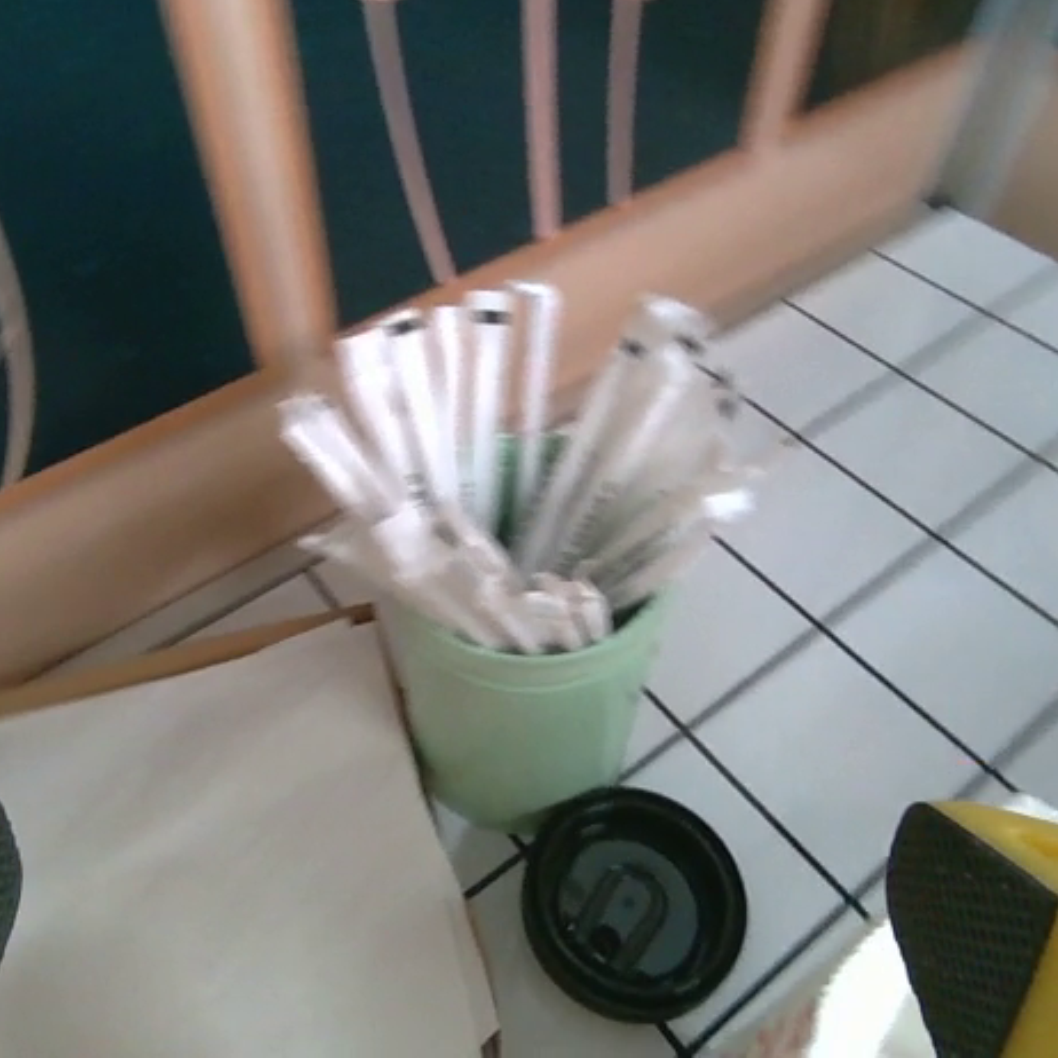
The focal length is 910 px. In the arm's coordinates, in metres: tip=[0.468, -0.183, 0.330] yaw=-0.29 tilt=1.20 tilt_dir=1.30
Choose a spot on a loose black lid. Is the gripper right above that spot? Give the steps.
Loose black lid: pixel (635, 903)
Going straight down, the gripper lands: below the image
Error right in the image ~ 0.068 m
Error up in the image ~ 0.098 m
Image right, in the arm's axes = (cos(yaw), sin(yaw)) = (cos(-0.29), sin(-0.29)) = (0.958, -0.286)
Image up, in the arm's axes = (-sin(yaw), cos(yaw)) = (0.286, 0.958)
Move = error right * image right + error up * image up = 0.068 * (0.958, -0.286) + 0.098 * (0.286, 0.958) = (0.093, 0.074) m
Goal = tip + move = (0.468, -0.183) + (0.093, 0.074) = (0.561, -0.109) m
Length of the move = sqrt(0.093**2 + 0.074**2) = 0.119 m
Lined up (within 0.02 m)? 0.119 >= 0.02, so no
